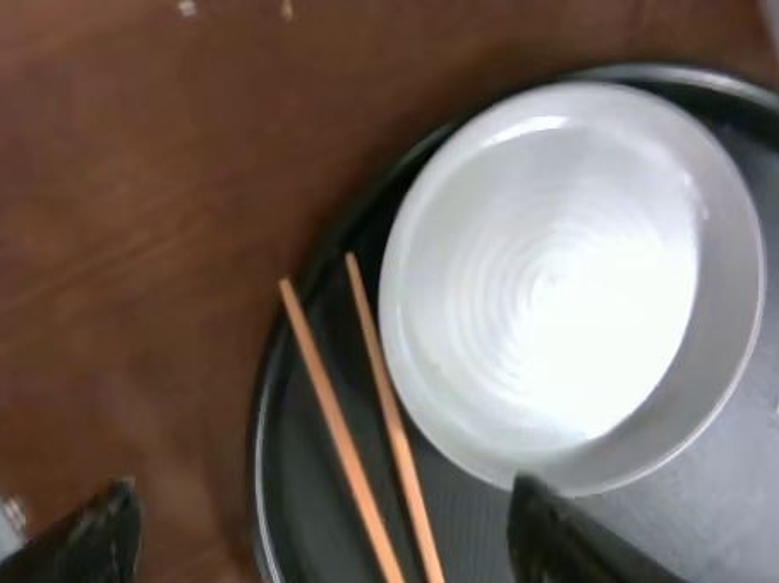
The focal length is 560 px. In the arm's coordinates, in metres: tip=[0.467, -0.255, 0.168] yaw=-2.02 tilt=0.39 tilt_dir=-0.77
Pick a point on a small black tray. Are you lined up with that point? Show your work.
Small black tray: at (752, 515)
Spot straight below the gripper: (282, 355)
Offset right in the image ≈ 0.262 m
Offset up in the image ≈ -0.096 m
Image right, in the arm's axes = (cos(yaw), sin(yaw)) = (cos(-2.02), sin(-2.02)) = (-0.434, -0.901)
Image up, in the arm's axes = (-sin(yaw), cos(yaw)) = (0.901, -0.434)
Move = offset right × image right + offset up × image up = 0.262 × (-0.434, -0.901) + (-0.096) × (0.901, -0.434) = (-0.200, -0.194) m
Goal = tip + move = (0.467, -0.255) + (-0.200, -0.194) = (0.267, -0.449) m
Length of the move = √((-0.200)² + (-0.194)²) = 0.279 m
Lined up (within 0.02 m)? 0.279 ≥ 0.02, so no
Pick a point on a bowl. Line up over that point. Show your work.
Bowl: at (570, 299)
Spot straight below the gripper: (282, 355)
Offset right in the image ≈ 0.143 m
Offset up in the image ≈ 0.024 m
Image right, in the arm's axes = (cos(yaw), sin(yaw)) = (cos(-2.02), sin(-2.02)) = (-0.434, -0.901)
Image up, in the arm's axes = (-sin(yaw), cos(yaw)) = (0.901, -0.434)
Move = offset right × image right + offset up × image up = 0.143 × (-0.434, -0.901) + 0.024 × (0.901, -0.434) = (-0.040, -0.139) m
Goal = tip + move = (0.467, -0.255) + (-0.040, -0.139) = (0.427, -0.394) m
Length of the move = √((-0.040)² + (-0.139)²) = 0.145 m
Lined up before the move (within 0.02 m)? 0.145 ≥ 0.02, so no
